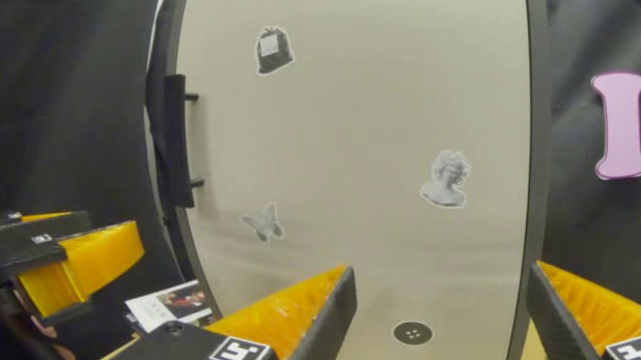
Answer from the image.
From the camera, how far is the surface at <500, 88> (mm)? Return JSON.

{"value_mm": 233}

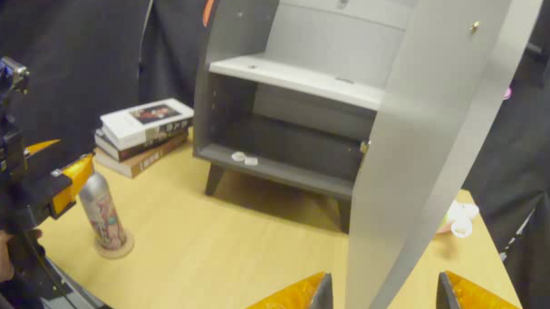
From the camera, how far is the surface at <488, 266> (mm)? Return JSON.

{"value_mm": 461}

